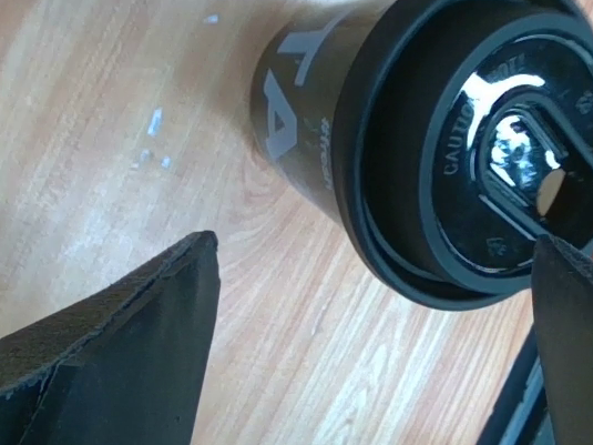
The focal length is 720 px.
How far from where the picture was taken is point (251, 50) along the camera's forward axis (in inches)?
9.62

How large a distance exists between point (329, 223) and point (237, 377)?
0.067m

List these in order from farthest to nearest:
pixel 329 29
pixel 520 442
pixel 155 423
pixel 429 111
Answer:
pixel 520 442 → pixel 329 29 → pixel 429 111 → pixel 155 423

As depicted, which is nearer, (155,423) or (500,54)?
(155,423)

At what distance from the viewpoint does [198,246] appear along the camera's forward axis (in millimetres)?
137

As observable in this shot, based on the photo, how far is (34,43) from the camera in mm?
215

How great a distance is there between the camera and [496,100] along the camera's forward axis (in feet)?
0.527

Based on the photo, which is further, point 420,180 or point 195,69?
point 195,69

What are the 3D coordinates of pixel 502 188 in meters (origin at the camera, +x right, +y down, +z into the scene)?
(0.050, -0.008, 0.169)

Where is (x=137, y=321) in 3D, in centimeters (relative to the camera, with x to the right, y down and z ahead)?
(-2.1, 1.3, 10.3)

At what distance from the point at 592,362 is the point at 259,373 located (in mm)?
191

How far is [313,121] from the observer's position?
0.618 ft

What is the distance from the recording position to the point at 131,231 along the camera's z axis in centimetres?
24.4

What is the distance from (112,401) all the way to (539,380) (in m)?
0.317

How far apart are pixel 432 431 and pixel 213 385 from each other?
0.117 m

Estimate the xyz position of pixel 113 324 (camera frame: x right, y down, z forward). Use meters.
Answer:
(-0.024, 0.013, 0.099)

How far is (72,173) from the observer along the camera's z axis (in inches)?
9.08

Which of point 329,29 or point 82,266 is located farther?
point 82,266

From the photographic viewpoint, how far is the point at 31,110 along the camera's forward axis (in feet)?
0.722

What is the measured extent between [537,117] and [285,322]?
0.144 meters

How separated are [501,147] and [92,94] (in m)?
0.128

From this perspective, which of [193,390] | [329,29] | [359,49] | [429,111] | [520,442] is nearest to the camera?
[193,390]

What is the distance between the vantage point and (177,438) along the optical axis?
0.125 meters
